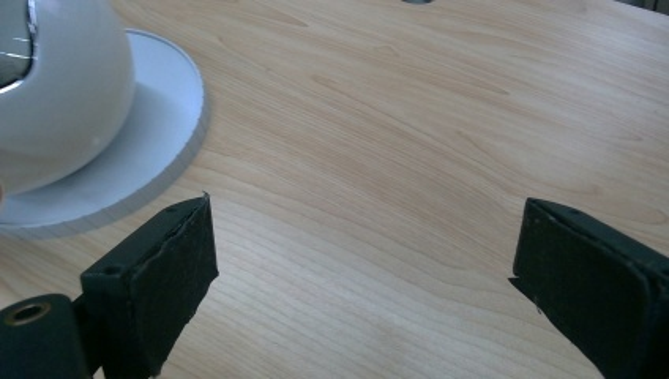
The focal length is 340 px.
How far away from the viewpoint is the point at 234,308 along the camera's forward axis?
179 mm

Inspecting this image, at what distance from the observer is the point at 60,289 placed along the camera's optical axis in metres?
0.179

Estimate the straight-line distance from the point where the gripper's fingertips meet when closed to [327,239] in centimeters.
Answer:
9.1

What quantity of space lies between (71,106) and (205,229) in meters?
0.113

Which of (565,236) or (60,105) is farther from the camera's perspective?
(60,105)

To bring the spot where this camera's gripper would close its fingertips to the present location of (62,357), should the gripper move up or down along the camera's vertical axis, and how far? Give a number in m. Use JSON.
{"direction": "down", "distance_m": 0.017}

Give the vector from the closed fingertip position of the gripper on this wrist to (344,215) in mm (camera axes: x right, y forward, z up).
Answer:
(-2, 96, -7)

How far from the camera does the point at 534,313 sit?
0.606 feet

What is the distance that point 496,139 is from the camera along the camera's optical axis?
243 millimetres

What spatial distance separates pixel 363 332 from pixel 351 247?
46mm

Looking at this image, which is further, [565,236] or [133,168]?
[133,168]

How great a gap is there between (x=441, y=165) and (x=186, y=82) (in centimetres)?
18.5

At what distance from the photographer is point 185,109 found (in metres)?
0.227

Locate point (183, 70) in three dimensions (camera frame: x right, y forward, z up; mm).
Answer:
(-107, 245, 86)

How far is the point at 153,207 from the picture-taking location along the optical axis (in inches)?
8.04

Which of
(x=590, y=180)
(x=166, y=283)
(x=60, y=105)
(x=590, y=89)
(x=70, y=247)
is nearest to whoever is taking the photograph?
(x=166, y=283)

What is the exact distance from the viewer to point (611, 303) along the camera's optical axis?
0.214ft

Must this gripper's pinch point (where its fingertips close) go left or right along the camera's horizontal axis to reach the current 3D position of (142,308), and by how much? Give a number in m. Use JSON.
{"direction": "left", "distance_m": 0.043}

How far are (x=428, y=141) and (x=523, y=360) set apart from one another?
14.1 centimetres

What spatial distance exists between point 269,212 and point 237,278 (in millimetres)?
42

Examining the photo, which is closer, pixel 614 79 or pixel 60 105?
pixel 60 105

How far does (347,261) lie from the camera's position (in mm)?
194

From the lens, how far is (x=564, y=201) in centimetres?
22.0

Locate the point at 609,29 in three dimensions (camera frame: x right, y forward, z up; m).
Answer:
(0.256, 0.315, 0.149)

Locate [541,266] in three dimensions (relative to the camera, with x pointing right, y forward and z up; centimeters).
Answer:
(5.1, 8.4, -1.9)

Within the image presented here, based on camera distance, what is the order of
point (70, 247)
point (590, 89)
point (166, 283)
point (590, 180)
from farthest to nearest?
point (590, 89) → point (590, 180) → point (70, 247) → point (166, 283)

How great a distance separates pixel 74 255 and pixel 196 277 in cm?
15.3
